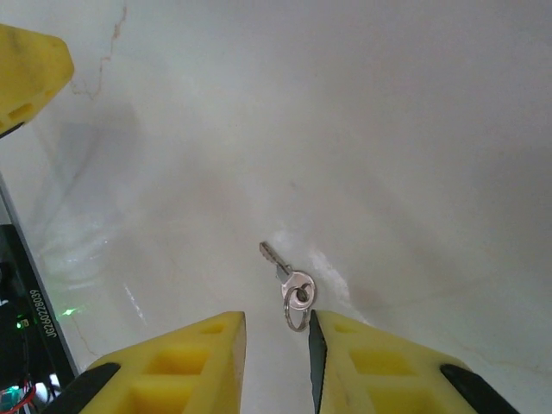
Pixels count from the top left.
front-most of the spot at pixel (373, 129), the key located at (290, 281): The spot at pixel (373, 129).
